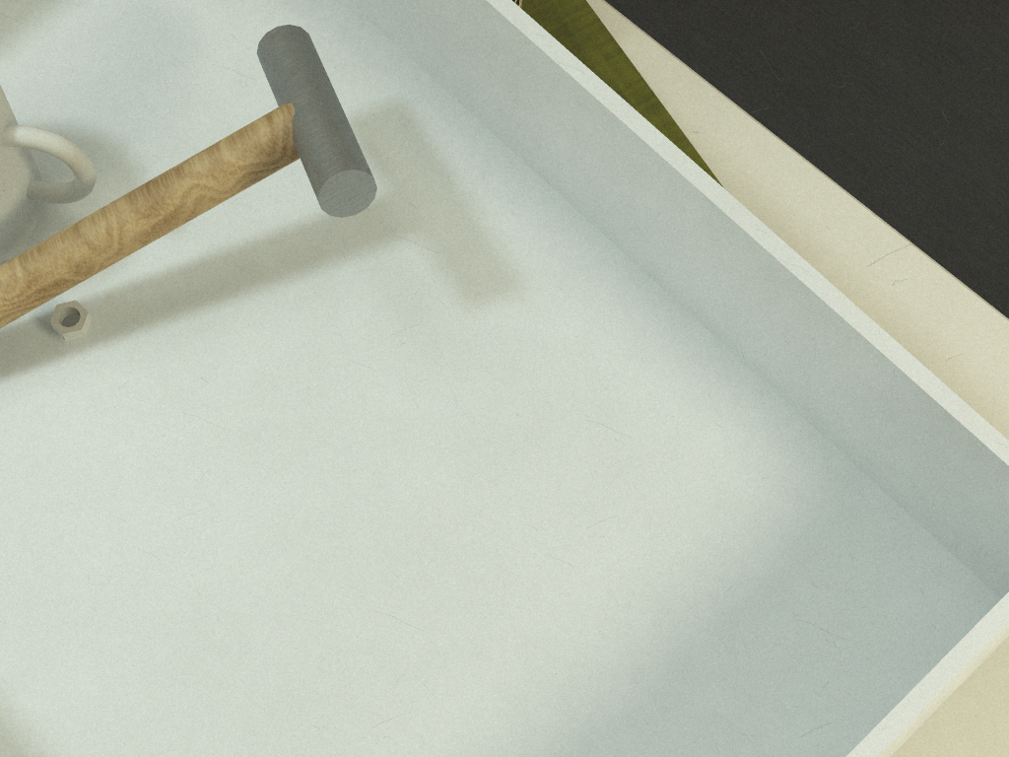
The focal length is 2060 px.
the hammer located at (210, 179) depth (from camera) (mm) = 932
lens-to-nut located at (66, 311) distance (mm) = 984
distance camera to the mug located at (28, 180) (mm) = 983
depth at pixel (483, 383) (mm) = 973
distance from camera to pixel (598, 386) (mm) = 972
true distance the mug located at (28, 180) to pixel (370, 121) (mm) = 170
